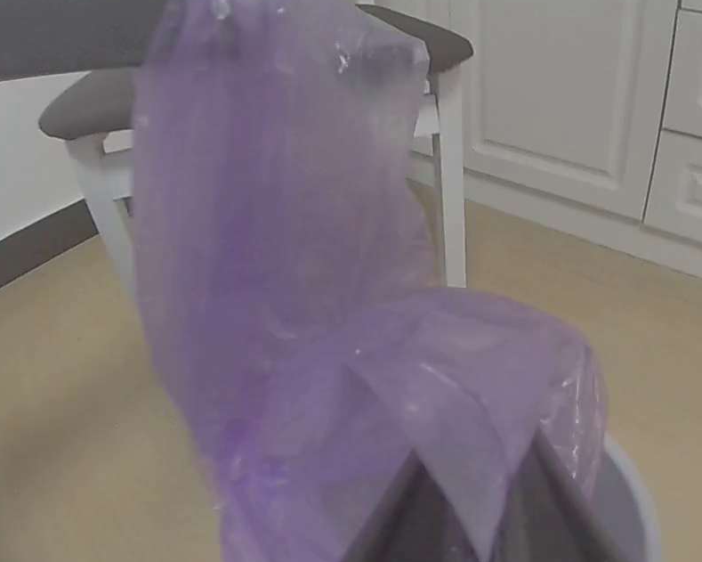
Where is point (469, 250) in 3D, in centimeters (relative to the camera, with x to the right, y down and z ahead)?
(21.6, -5.2, 83.4)

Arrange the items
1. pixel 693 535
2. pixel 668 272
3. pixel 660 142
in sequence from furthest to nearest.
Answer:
pixel 668 272 → pixel 660 142 → pixel 693 535

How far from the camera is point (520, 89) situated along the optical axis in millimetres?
701

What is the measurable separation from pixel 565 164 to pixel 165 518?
0.789 meters

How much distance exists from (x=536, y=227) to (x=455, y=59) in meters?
0.559

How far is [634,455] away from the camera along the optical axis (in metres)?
0.477

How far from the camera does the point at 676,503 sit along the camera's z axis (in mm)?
418

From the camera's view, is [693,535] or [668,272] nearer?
[693,535]

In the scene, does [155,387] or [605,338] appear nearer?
[605,338]

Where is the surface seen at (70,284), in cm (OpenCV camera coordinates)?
(-58.4, 2.8, 93.6)

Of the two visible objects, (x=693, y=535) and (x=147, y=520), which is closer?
(x=693, y=535)

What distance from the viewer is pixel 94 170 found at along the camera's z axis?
0.379 metres

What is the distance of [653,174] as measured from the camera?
1.988 ft

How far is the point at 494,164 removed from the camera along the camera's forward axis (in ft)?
2.760

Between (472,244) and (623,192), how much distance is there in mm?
295

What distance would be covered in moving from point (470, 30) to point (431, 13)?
9.3 centimetres

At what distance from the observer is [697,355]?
546 mm

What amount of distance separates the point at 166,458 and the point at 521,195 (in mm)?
737

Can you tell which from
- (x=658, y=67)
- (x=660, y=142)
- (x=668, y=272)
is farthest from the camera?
(x=668, y=272)

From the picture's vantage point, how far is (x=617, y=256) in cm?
74.1

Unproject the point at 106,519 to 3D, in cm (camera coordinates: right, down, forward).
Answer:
(-31.0, 29.9, 54.6)

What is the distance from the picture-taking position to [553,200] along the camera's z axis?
2.604ft
